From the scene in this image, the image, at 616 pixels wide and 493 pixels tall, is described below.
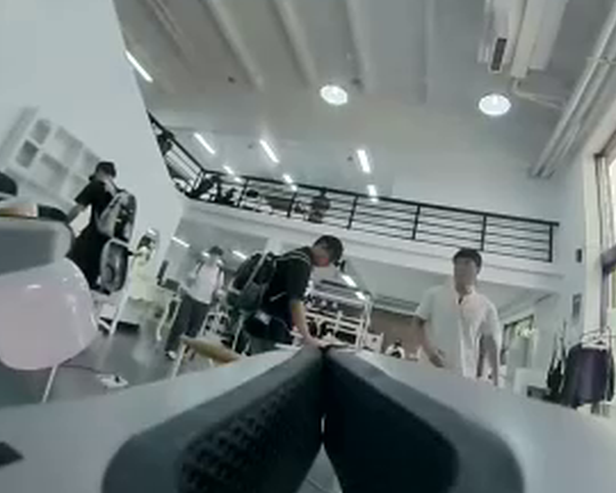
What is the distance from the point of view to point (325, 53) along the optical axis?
20.289 ft

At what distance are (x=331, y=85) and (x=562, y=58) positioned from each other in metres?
4.032

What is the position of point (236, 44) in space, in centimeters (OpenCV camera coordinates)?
(-151.1, -399.8, 608.6)

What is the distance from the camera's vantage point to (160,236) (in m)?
5.172

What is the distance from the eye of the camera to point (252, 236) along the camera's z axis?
6.936 metres

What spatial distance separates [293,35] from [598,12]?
205.73 inches

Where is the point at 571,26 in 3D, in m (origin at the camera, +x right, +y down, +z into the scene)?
(3.960, -3.108, 3.613)

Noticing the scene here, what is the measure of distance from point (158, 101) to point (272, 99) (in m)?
3.193

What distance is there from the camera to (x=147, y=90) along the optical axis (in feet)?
26.555

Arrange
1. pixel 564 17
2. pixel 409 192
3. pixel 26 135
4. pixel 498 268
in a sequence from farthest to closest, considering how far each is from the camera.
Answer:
pixel 409 192 > pixel 498 268 > pixel 564 17 > pixel 26 135

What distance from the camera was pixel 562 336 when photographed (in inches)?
184.72

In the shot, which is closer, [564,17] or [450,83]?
[564,17]

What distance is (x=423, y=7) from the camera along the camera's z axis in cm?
453.0

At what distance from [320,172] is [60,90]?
5165 millimetres

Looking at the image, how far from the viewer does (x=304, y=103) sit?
288.30 inches

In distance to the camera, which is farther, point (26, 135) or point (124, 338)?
point (124, 338)

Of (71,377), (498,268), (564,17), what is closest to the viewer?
(71,377)

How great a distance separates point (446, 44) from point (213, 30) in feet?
15.022

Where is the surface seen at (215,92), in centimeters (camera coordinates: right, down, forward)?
(-235.0, -374.0, 782.6)

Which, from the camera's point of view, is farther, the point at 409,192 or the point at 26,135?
the point at 409,192

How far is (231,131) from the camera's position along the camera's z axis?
747.3cm

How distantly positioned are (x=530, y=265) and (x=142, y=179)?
642.4 centimetres

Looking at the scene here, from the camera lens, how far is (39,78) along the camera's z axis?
2.643 meters
